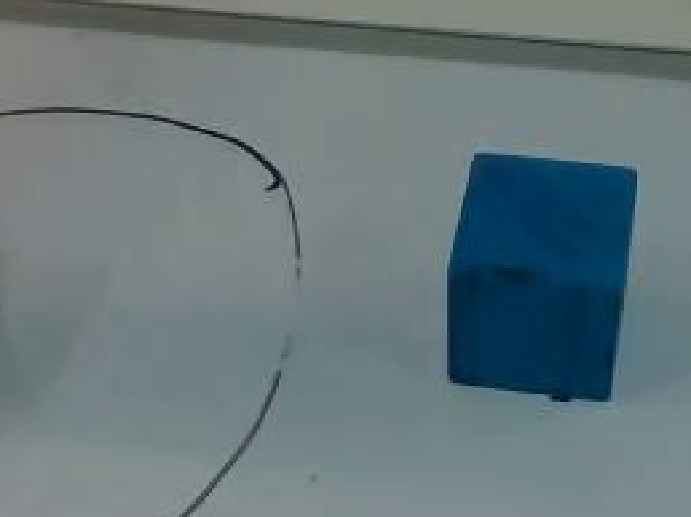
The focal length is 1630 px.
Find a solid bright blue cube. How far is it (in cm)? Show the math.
Location: (545, 226)
Opposite edges: (523, 391), (551, 162)
Apparent size = √((551 - 523)² + (391 - 162)²) = 231 px
Physical size ≈ 6.8 cm
Distance = focal length · physical size / apparent size = 1630 · 6.8 / 231 = 48.0 cm
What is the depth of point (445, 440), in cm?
47.9
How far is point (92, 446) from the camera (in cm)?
47.9
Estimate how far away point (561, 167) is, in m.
0.481
